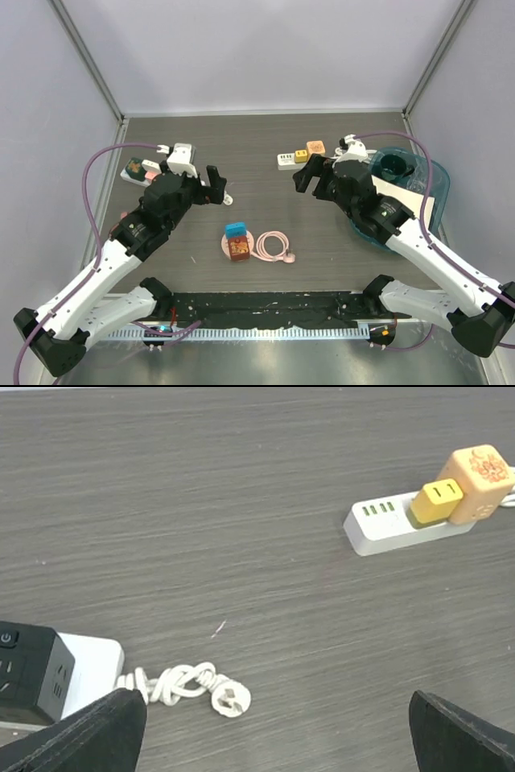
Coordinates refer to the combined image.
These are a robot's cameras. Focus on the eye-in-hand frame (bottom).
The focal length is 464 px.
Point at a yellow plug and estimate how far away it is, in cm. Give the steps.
Location: (439, 501)
Edges: (410, 510), (462, 494)
Apparent size = √((462 − 410)² + (510 − 494)²) = 54 px
Real size ≈ 5.2 cm
Depth = focal length × real size ÷ apparent size = 464 × 5.2 ÷ 54 = 44.7 cm
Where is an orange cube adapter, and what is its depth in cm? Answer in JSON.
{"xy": [475, 477], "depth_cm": 45.5}
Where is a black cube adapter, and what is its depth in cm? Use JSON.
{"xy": [9, 670], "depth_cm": 30.3}
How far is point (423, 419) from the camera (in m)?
0.61
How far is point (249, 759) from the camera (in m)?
0.40
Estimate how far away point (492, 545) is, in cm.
54.7
